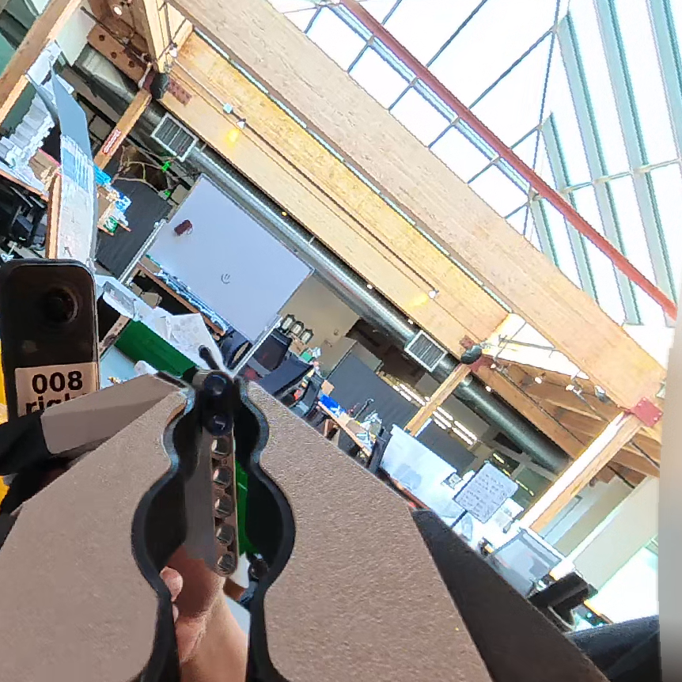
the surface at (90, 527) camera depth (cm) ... 8.4
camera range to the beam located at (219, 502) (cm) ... 16.0
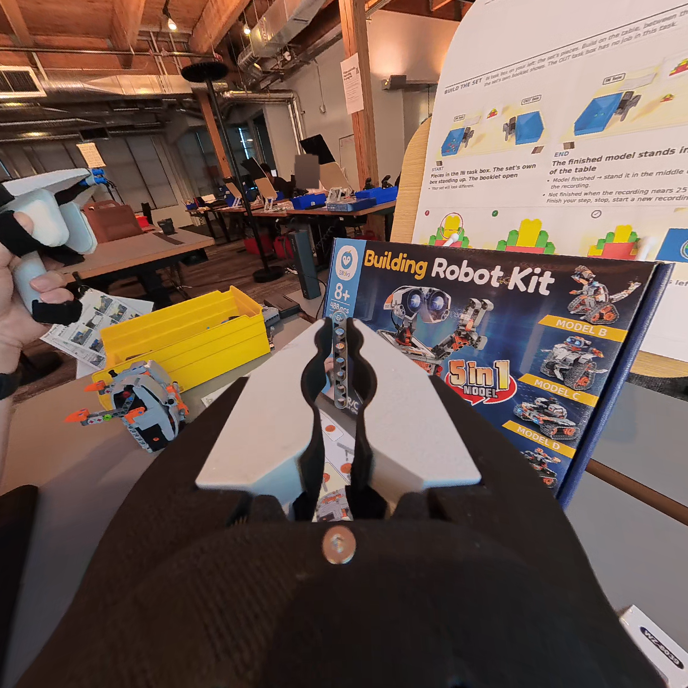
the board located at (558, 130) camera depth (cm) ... 25.7
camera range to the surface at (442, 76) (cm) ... 33.1
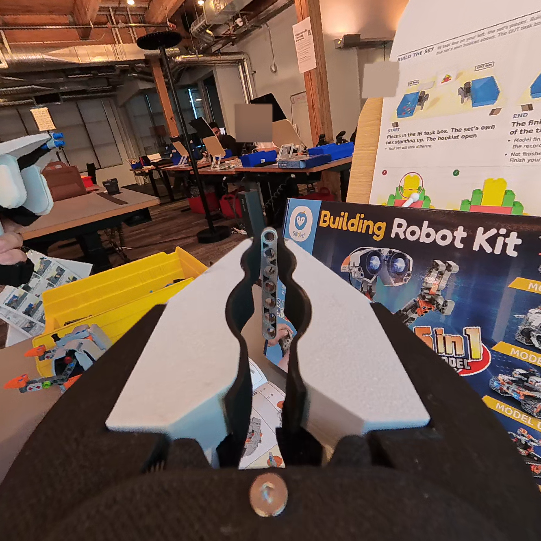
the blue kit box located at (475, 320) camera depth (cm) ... 24.8
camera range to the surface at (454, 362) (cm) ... 25.9
